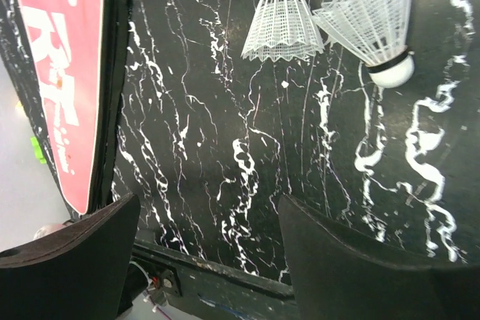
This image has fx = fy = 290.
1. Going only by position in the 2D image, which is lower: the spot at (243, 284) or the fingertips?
The spot at (243, 284) is lower in the 2D image.
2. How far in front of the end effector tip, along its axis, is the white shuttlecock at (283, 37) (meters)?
The white shuttlecock at (283, 37): 0.117 m.
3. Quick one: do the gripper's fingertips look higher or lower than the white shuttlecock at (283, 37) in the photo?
In the photo, the gripper's fingertips appear lower than the white shuttlecock at (283, 37).
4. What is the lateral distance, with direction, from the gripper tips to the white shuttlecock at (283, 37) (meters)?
0.051 m to the right to line up with the white shuttlecock at (283, 37).
